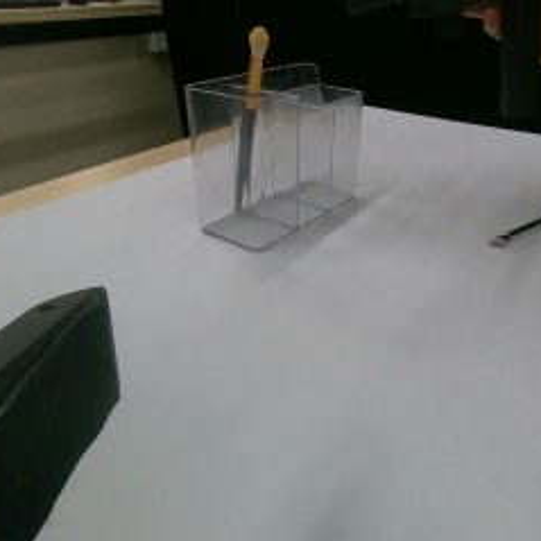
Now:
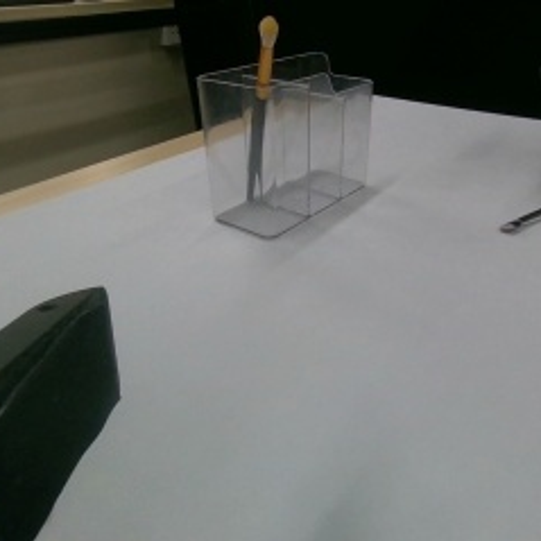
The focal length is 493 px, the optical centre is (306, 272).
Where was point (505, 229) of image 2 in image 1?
[495, 243]
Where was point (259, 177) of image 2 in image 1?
[247, 188]
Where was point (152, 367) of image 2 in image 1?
[135, 386]
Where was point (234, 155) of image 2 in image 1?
[222, 164]
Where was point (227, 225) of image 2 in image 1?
[214, 236]
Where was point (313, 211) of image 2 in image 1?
[302, 223]
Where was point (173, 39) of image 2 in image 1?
[160, 45]
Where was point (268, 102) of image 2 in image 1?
[257, 112]
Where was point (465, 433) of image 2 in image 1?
[459, 456]
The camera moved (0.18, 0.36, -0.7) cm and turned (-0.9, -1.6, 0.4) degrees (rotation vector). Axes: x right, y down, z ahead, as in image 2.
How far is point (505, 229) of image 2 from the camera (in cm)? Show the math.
Match in image 1: (495, 243)
Lens distortion: small
With the camera's turn undone = (495, 243) rotated by (0.9, 1.6, -0.4) degrees = (511, 233)
Shift in x = 511 - 505 = 6 px, too small to triangulate
Depth ~ 34.6 cm
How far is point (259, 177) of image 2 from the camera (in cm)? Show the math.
Match in image 1: (247, 188)
Lens distortion: small
With the camera's turn undone = (247, 188) rotated by (0.9, 1.6, -0.4) degrees = (260, 181)
Shift in y = 181 - 177 = 4 px, too small to triangulate
Depth ~ 32.2 cm
